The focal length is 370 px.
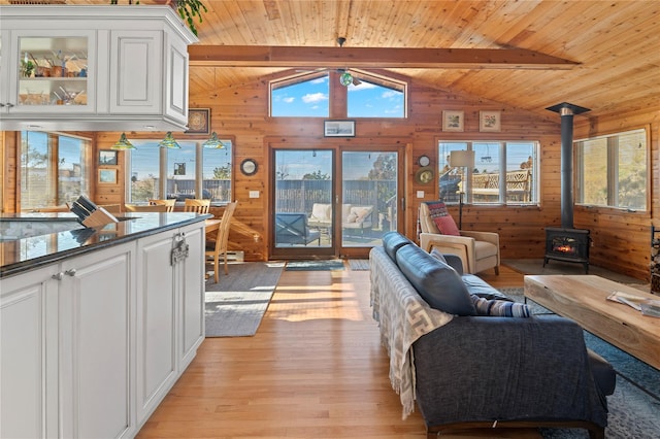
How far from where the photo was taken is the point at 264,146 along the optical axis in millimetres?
6336

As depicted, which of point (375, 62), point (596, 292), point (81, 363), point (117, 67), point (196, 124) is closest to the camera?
point (81, 363)

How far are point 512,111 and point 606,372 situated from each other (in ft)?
18.6

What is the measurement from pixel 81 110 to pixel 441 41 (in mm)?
4180

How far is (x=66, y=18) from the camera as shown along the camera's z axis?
2139 mm

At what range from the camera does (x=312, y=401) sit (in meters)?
2.10

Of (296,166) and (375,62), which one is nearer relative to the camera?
(375,62)

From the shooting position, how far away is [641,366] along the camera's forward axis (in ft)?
7.97

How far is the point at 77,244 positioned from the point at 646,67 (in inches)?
214

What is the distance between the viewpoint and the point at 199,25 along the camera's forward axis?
4.02 meters

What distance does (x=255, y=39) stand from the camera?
4.72 meters

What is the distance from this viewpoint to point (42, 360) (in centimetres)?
112

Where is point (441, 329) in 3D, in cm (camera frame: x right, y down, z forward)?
(50, 49, 166)

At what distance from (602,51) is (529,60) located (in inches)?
28.0

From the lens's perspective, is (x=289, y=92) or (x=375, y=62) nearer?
(x=375, y=62)

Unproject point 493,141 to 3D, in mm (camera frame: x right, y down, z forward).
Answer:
(2862, -1363, 6461)

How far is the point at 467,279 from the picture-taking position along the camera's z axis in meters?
2.94

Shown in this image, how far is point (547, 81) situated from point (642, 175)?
1.77m

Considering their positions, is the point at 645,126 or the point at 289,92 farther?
the point at 289,92

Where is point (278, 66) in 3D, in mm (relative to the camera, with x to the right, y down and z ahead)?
(-626, -1877, 4523)

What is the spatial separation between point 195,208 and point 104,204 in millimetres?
1639

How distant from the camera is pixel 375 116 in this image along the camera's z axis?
6434 millimetres

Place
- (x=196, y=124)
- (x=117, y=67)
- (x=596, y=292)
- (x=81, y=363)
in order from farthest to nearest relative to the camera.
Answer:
(x=196, y=124) > (x=596, y=292) > (x=117, y=67) > (x=81, y=363)
